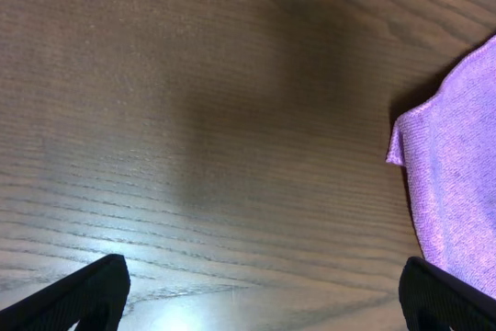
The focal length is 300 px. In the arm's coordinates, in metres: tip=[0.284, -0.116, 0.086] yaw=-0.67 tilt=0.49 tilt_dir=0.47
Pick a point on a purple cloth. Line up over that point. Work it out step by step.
Purple cloth: pixel (472, 142)
Spot straight below the gripper: (226, 216)
Error right in the image ~ 0.179 m
Error up in the image ~ 0.049 m
Image right, in the arm's axes = (cos(yaw), sin(yaw)) = (cos(-0.67), sin(-0.67)) = (0.784, -0.621)
Image up, in the arm's axes = (-sin(yaw), cos(yaw)) = (0.621, 0.784)
Move = error right * image right + error up * image up = 0.179 * (0.784, -0.621) + 0.049 * (0.621, 0.784) = (0.171, -0.073) m
Target = tip + move = (0.284, -0.116) + (0.171, -0.073) = (0.455, -0.189) m
Length of the move = sqrt(0.171**2 + (-0.073)**2) = 0.186 m
Already lined up (within 0.02 m)? 0.186 >= 0.02, so no
